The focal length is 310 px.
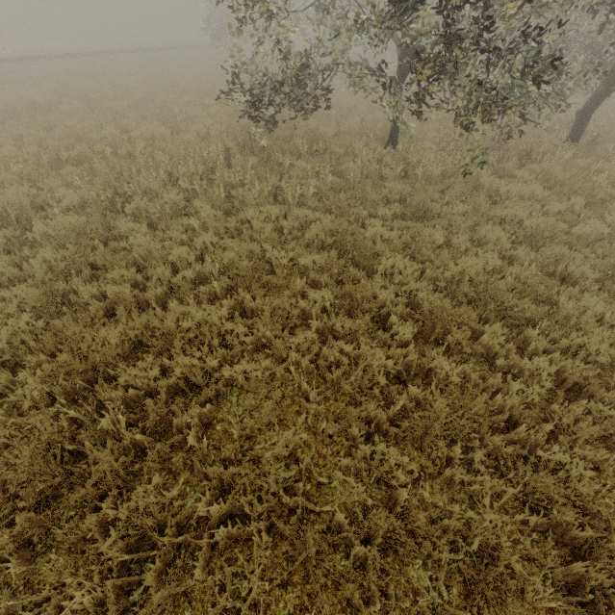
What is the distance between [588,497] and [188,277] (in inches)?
231

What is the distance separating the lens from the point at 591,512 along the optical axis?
10.2 feet

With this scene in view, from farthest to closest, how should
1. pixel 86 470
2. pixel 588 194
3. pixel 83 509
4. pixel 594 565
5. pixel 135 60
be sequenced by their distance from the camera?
pixel 135 60
pixel 588 194
pixel 86 470
pixel 83 509
pixel 594 565

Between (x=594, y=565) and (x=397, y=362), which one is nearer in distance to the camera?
(x=594, y=565)

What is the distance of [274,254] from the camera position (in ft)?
17.7

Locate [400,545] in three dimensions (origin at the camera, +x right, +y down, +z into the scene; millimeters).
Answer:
(851, 2164, 2810)

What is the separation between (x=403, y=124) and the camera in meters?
7.31

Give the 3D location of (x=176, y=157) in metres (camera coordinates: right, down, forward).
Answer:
(-3.67, -4.22, 8.64)

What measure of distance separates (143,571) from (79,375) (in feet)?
7.53

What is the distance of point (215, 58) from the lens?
3224 cm

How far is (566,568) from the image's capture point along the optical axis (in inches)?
102

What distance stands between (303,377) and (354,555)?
72.6 inches

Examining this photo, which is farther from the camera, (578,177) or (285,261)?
(578,177)

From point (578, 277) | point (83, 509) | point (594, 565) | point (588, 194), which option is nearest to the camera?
point (594, 565)

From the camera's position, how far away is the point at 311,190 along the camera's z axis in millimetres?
7314

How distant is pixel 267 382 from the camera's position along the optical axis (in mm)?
4148

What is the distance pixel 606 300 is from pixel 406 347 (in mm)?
3780

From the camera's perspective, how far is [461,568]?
8.21 ft

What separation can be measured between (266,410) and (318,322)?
1.58 meters

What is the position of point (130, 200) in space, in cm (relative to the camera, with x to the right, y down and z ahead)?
(-421, -254, 732)

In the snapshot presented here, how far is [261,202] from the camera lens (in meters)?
7.13

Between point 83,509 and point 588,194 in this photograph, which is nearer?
point 83,509
